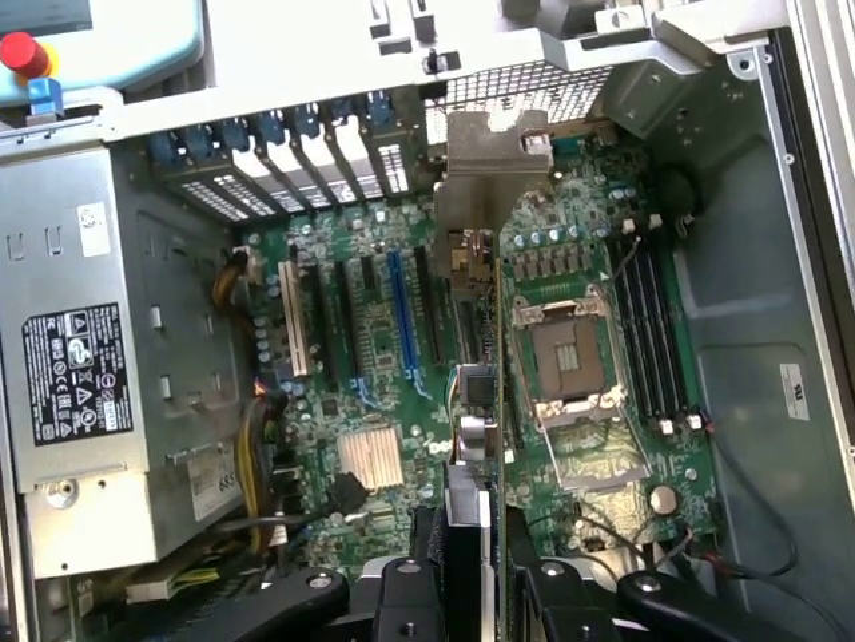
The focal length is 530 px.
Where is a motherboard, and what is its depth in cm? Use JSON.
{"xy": [388, 401], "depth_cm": 39.8}
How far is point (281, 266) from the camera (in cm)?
39.5
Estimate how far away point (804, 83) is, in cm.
24.4
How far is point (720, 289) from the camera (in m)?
0.34
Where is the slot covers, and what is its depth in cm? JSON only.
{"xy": [307, 154], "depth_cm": 31.3}
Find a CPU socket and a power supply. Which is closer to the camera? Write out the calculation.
CPU socket: pixel (568, 355), depth ≈ 39.3 cm
Power supply: pixel (80, 388), depth ≈ 25.7 cm
Depths: 25.7 < 39.3
Answer: power supply
